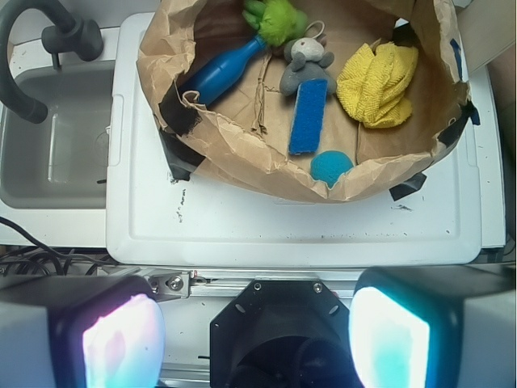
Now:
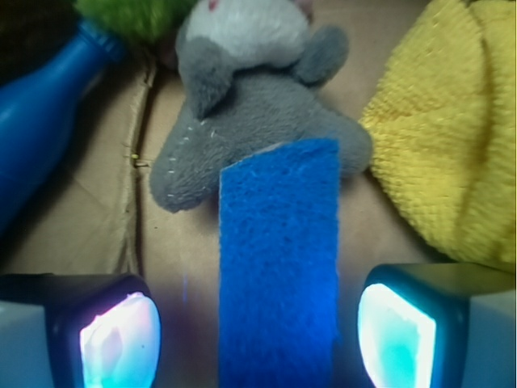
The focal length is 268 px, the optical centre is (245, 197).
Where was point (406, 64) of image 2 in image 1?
[350, 65]
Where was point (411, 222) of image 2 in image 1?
[346, 110]
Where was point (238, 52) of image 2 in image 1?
[307, 56]
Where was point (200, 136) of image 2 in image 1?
[293, 76]
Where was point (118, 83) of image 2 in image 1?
[256, 57]
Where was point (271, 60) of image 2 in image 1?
[313, 59]
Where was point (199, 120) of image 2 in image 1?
[293, 72]
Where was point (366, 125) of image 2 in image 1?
[337, 82]
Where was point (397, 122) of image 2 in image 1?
[345, 81]
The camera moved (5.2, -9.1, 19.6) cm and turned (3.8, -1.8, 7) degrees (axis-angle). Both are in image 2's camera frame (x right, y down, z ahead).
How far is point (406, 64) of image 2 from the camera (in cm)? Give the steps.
Same point in image 1: (350, 65)
Lens distortion: too large to triangulate
Depth by eye ≈ 7.1 cm
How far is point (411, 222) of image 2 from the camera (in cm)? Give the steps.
Same point in image 1: (346, 110)
Lens distortion: small
Without the rotation = (346, 110) rotated by (-3.8, 1.8, -7) degrees = (343, 116)
Shift in y = 116 − 222 = -106 px
Pixels from centre = 116 − 197 = -81 px
Depth = (focal length × move down − pixels from centre × move ahead) ÷ shift = (268 × (-9.1) − (-81) × 19.6) ÷ (-106) = (-2438.8 − (-1587.6)) ÷ (-106) = -851.2 ÷ (-106) = 8.0 cm
